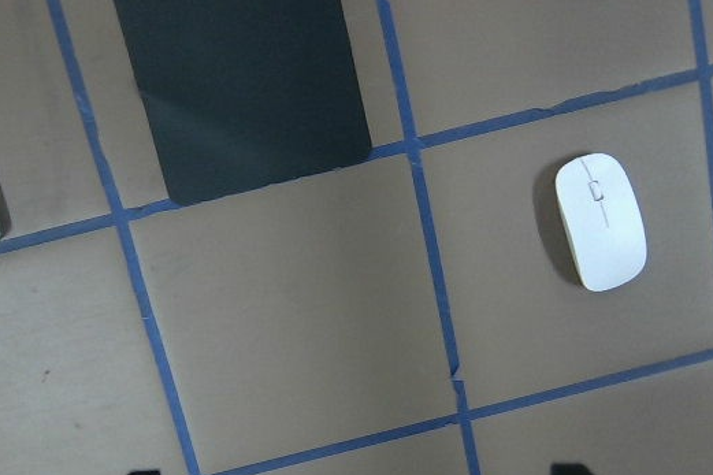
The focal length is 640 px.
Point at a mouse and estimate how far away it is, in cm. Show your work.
Location: (598, 207)
Endpoints: (584, 156), (621, 284)
Size in pixels = sqrt((621 - 584)^2 + (284 - 156)^2) = 133 px
Physical size ≈ 11.0 cm
Depth = focal length * physical size / size in pixels = 640 * 11.0 / 133 = 52.9 cm
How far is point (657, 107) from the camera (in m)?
0.508
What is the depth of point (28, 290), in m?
0.510
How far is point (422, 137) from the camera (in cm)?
50.2
